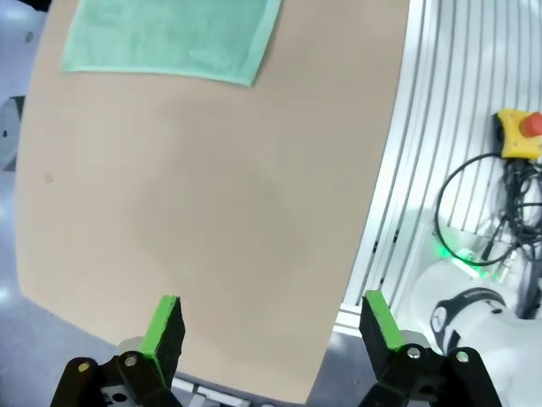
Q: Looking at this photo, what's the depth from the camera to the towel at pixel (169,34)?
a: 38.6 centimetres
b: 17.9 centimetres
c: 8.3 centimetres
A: a: 38.6 centimetres
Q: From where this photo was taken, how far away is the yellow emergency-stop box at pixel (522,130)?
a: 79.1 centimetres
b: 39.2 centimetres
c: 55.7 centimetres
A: b: 39.2 centimetres
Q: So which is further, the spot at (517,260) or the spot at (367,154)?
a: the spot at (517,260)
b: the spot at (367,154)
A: a: the spot at (517,260)
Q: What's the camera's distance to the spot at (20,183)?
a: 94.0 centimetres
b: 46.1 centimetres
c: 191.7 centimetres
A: b: 46.1 centimetres
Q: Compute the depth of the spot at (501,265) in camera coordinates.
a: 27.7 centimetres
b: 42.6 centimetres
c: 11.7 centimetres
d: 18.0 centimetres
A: b: 42.6 centimetres
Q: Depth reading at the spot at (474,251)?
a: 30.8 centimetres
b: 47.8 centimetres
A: b: 47.8 centimetres
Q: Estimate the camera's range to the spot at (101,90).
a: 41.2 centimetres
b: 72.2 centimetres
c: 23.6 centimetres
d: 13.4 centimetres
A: a: 41.2 centimetres
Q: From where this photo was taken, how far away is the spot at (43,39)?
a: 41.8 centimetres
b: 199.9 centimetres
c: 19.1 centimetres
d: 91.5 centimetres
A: a: 41.8 centimetres
